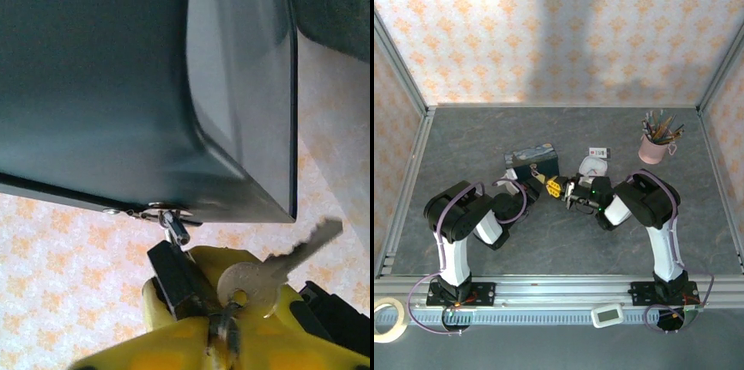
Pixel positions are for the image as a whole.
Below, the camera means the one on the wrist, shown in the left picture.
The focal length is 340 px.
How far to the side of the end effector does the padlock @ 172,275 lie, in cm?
left by 1.7

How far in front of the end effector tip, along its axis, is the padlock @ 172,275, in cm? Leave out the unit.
1.9

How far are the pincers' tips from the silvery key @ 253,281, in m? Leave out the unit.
0.020

